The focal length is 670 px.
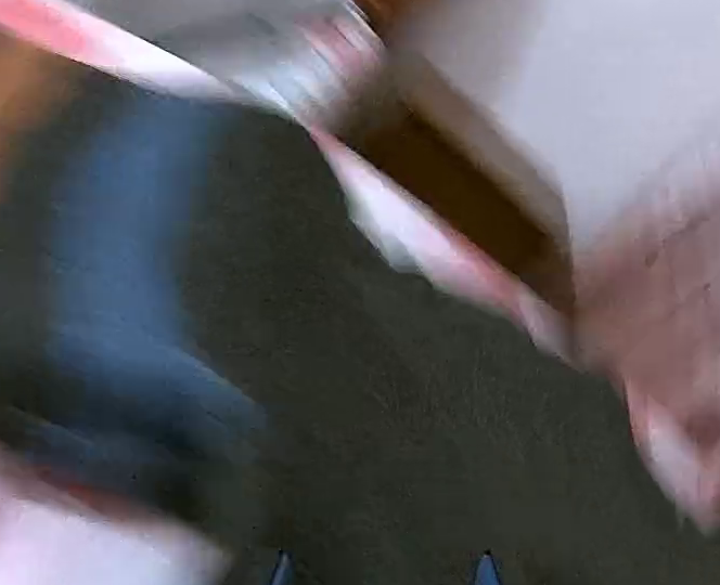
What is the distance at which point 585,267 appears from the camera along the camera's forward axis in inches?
61.35

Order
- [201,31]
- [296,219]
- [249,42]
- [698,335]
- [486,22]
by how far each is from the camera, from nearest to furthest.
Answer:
1. [296,219]
2. [201,31]
3. [249,42]
4. [698,335]
5. [486,22]

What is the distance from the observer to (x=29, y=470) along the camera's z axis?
0.123 m

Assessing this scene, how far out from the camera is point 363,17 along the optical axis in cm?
145.1

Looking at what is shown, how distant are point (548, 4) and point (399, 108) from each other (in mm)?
522

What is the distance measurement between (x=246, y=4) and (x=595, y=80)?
3.210 feet

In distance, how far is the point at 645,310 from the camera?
126.3cm

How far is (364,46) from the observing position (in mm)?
1268

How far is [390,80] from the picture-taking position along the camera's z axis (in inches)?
52.50

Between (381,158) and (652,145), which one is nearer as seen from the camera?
(381,158)

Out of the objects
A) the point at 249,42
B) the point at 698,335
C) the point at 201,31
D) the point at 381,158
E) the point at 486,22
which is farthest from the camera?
the point at 486,22

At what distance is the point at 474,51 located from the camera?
1.562 meters

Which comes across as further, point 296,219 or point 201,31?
point 201,31

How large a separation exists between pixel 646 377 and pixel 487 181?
506mm

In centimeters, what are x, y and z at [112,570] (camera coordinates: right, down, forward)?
(-5.1, 5.5, 12.0)

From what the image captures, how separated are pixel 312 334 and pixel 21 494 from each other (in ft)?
0.323

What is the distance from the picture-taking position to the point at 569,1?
1.447m

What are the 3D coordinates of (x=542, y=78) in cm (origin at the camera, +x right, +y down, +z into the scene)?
(44.2, -54.0, 155.3)

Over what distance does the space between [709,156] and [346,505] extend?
60.00 inches

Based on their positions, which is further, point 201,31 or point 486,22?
point 486,22

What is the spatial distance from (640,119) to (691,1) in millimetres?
340

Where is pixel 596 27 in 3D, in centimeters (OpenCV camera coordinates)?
(56.0, -65.9, 146.0)

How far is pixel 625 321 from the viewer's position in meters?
1.303
